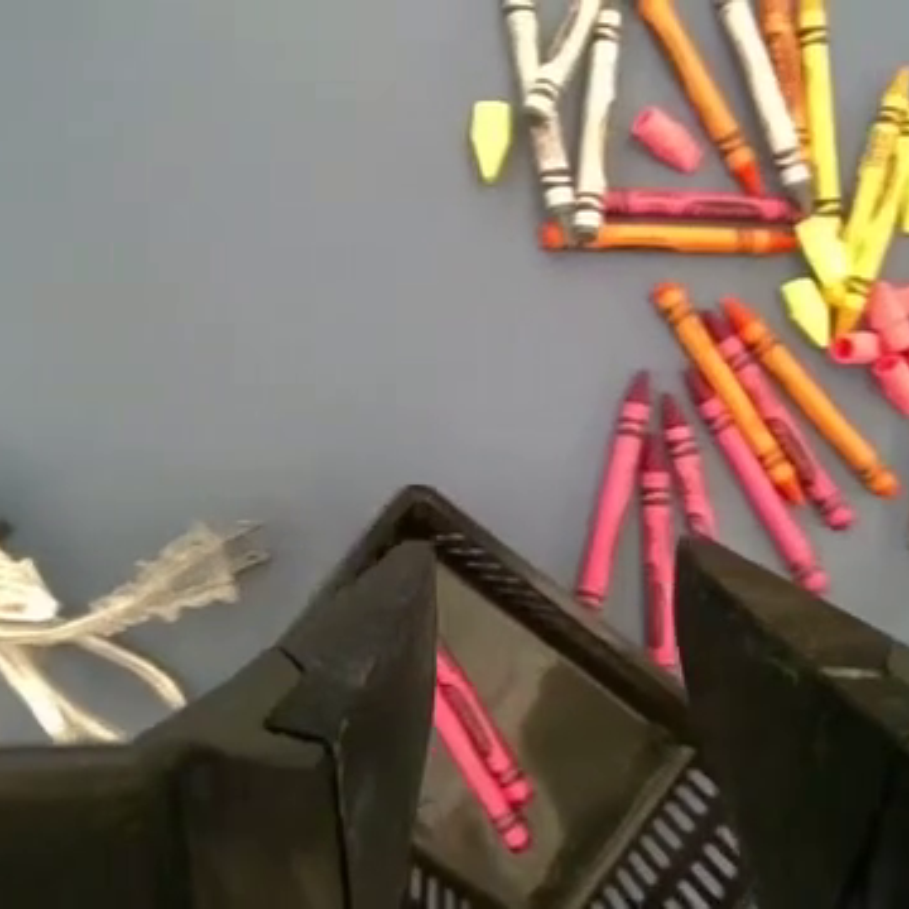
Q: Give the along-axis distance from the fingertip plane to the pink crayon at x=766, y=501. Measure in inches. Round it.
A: 7 inches.
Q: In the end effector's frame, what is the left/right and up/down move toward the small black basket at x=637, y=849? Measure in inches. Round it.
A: Right 2 inches, down 7 inches.
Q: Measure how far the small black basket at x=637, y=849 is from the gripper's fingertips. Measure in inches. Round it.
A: 8 inches.
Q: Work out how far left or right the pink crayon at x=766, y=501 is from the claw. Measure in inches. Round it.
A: Right 4 inches.
